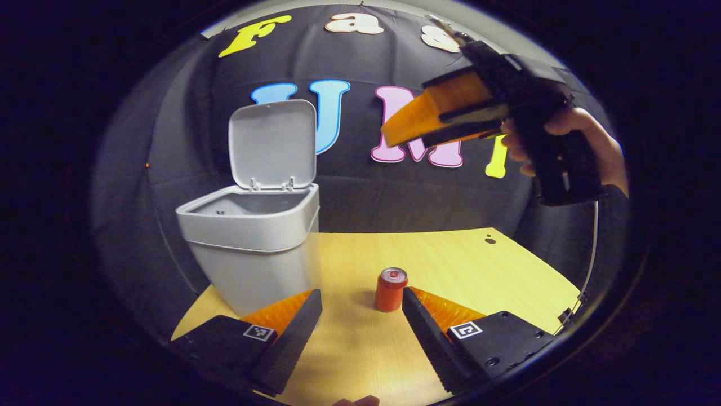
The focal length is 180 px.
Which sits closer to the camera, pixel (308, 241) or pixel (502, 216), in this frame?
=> Pixel (308, 241)
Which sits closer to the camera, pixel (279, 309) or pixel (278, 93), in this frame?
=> Pixel (279, 309)
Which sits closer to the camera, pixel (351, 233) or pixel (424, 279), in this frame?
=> Pixel (424, 279)
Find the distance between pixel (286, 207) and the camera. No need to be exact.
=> 354 millimeters
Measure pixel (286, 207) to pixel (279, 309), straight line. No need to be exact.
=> 286 millimeters
